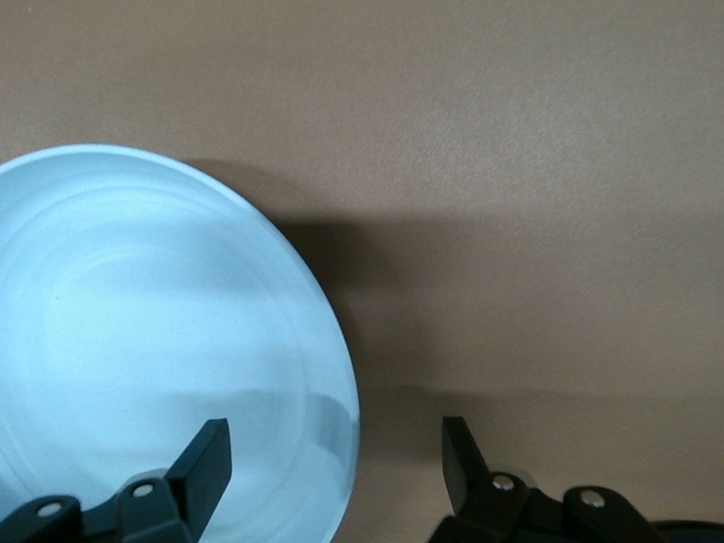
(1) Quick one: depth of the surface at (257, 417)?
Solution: It's about 19.2 centimeters away.
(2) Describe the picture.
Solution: A round, pale blue plate lies on a plain brownish surface, with two black gripper fingers at the bottom edge.
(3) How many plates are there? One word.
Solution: One
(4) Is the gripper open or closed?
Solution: The gripper is open.
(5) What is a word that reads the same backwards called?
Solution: It is called a palindrome.
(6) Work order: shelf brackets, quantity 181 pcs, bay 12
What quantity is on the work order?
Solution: 181 pcs
